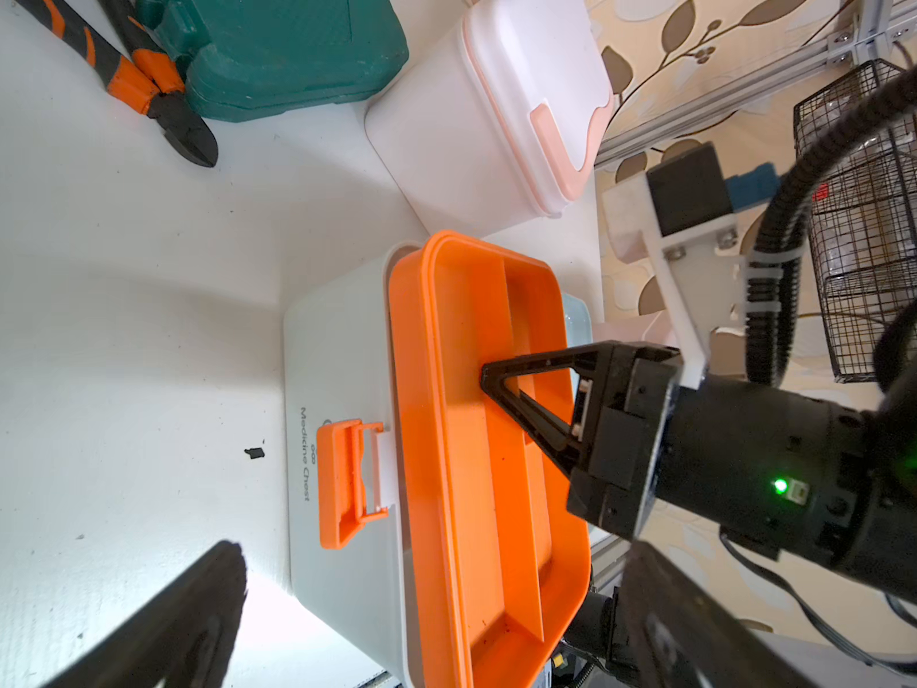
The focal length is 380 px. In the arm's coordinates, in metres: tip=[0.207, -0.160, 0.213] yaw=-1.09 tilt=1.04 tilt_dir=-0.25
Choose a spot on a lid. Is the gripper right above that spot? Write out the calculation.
Lid: pixel (533, 55)
Where the gripper would land: (179, 489)
Offset right in the picture ≈ 0.139 m
Offset up in the picture ≈ 0.278 m
Picture right, in the arm's axes = (cos(yaw), sin(yaw)) = (cos(-1.09), sin(-1.09)) = (0.462, -0.887)
Picture up, in the arm's axes = (-sin(yaw), cos(yaw)) = (0.887, 0.462)
Move = offset right · picture right + offset up · picture up = 0.139 · (0.462, -0.887) + 0.278 · (0.887, 0.462) = (0.311, 0.005) m
New position = tip + move = (0.207, -0.160) + (0.311, 0.005) = (0.518, -0.155) m
Distance to move = √(0.311² + 0.005²) = 0.311 m
Lined up (within 0.02 m)? 0.311 ≥ 0.02, so no
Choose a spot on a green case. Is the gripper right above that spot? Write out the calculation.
Green case: pixel (266, 58)
Where the gripper would land: (179, 489)
Offset right in the picture ≈ -0.002 m
Offset up in the picture ≈ 0.240 m
Picture right, in the arm's axes = (cos(yaw), sin(yaw)) = (cos(-1.09), sin(-1.09)) = (0.462, -0.887)
Picture up, in the arm's axes = (-sin(yaw), cos(yaw)) = (0.887, 0.462)
Move = offset right · picture right + offset up · picture up = -0.002 · (0.462, -0.887) + 0.240 · (0.887, 0.462) = (0.212, 0.113) m
New position = tip + move = (0.207, -0.160) + (0.212, 0.113) = (0.419, -0.047) m
Distance to move = √(0.212² + 0.113²) = 0.240 m
Lined up (within 0.02 m)? 0.240 ≥ 0.02, so no
